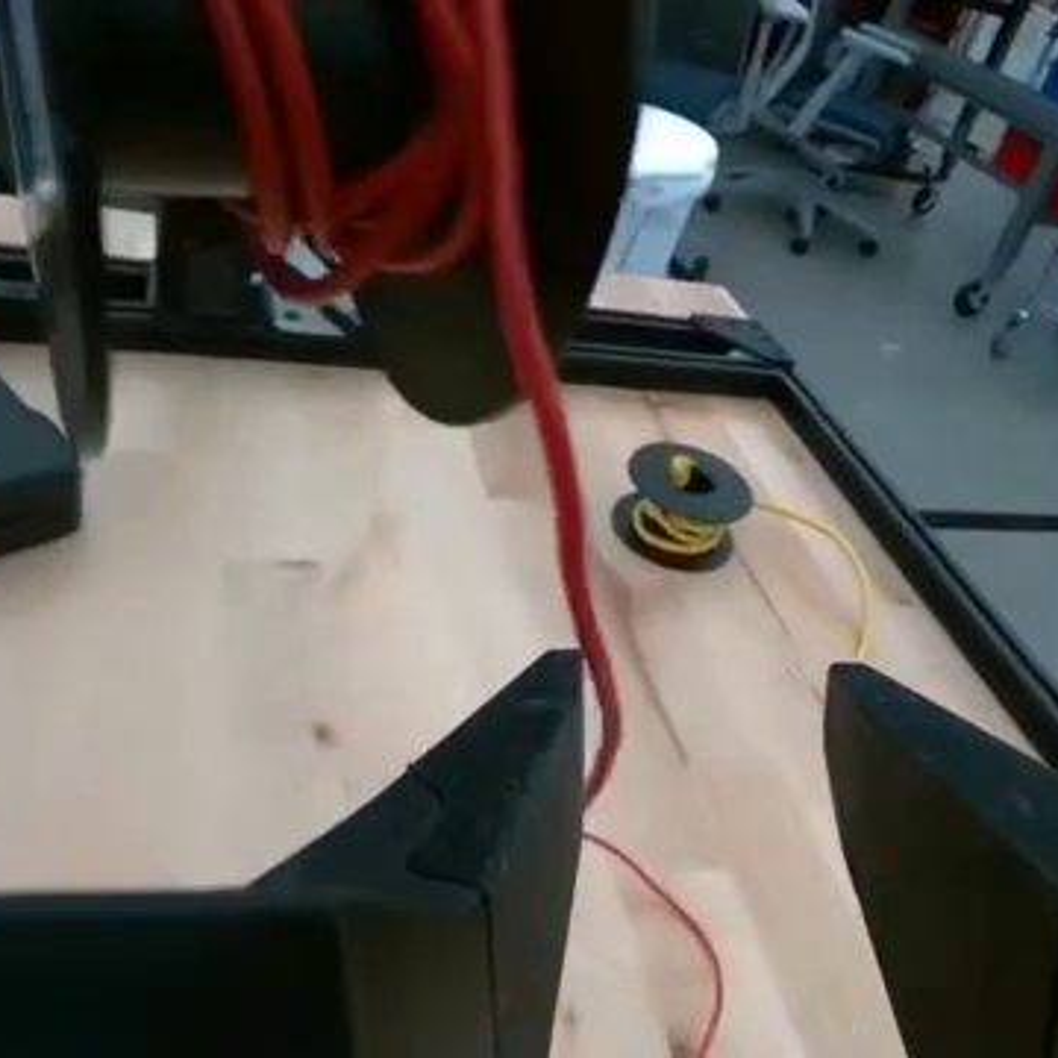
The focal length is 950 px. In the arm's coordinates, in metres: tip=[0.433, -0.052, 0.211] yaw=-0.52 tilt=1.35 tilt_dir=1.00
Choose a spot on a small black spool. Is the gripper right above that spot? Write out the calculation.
Small black spool: at (712, 501)
Spot straight below the gripper: below the image
Gap right in the image ~ 0.075 m
Gap up in the image ~ 0.334 m
Image right, in the arm's axes = (cos(yaw), sin(yaw)) = (cos(-0.52), sin(-0.52)) = (0.868, -0.497)
Image up, in the arm's axes = (-sin(yaw), cos(yaw)) = (0.497, 0.868)
Move = gap right * image right + gap up * image up = 0.075 * (0.868, -0.497) + 0.334 * (0.497, 0.868) = (0.231, 0.253) m
New position = tip + move = (0.433, -0.052) + (0.231, 0.253) = (0.664, 0.201) m
Distance to move = sqrt(0.231**2 + 0.253**2) = 0.343 m
Lined up (within 0.02 m)? 0.343 >= 0.02, so no
